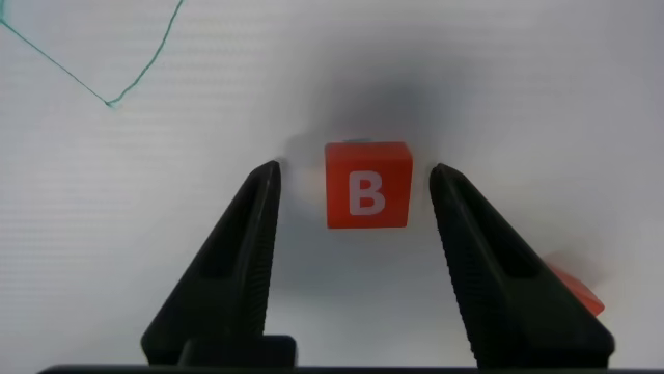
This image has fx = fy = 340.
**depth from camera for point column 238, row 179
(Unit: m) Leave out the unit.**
0.134

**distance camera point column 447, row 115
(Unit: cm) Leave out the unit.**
12.2

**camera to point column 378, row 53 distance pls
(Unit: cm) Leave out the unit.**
11.3

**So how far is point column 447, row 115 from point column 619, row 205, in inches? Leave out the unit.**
3.4

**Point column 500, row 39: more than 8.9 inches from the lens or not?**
No

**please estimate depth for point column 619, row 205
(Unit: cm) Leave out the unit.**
13.9

